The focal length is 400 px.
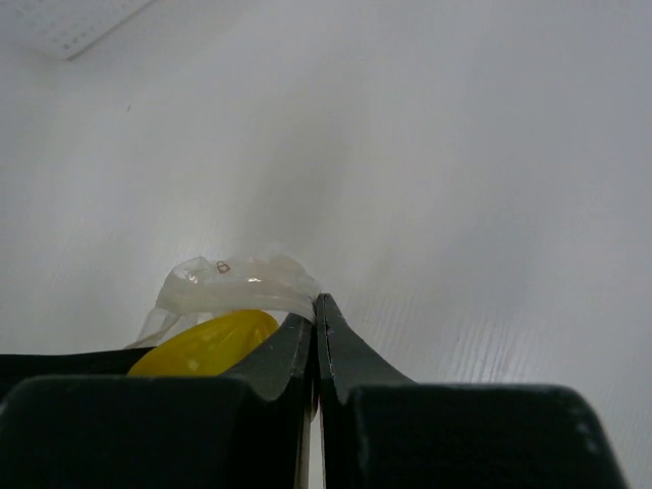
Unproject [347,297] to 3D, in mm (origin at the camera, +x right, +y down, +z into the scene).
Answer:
(17, 38, 302)

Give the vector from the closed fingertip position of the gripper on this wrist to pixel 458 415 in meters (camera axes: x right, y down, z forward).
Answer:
(0.015, -0.006, -0.117)

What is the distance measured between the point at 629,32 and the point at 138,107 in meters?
0.409

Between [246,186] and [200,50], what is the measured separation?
0.140 m

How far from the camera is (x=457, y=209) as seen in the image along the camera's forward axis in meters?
0.301

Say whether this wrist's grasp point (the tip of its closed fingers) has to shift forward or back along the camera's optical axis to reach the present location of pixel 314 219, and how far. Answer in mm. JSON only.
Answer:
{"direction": "forward", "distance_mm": 167}

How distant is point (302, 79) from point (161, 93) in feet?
0.424

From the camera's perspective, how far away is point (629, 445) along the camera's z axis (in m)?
0.260

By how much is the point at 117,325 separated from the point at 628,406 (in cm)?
38.1

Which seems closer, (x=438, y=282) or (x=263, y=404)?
(x=263, y=404)

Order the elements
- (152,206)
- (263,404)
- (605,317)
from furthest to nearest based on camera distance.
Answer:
1. (152,206)
2. (605,317)
3. (263,404)

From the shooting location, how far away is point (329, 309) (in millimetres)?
132

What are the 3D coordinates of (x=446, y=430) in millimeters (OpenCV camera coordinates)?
(10, 15, 32)

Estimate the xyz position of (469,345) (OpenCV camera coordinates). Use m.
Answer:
(0.102, 0.070, 0.284)

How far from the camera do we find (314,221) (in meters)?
0.316

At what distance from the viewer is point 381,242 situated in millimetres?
305

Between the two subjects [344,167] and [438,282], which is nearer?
[438,282]

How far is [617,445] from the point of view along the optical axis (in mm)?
261

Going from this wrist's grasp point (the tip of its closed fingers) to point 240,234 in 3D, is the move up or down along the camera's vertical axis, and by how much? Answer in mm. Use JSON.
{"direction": "up", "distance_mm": 31}

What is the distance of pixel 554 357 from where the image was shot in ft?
0.901

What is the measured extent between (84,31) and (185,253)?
8.82 inches

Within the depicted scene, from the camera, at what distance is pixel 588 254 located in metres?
0.282

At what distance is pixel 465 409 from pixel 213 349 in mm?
119

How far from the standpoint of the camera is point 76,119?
14.40 inches

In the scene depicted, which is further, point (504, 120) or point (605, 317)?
point (504, 120)

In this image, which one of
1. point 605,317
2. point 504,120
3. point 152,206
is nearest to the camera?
point 605,317

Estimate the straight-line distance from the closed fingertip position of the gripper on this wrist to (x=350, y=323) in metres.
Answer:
0.156
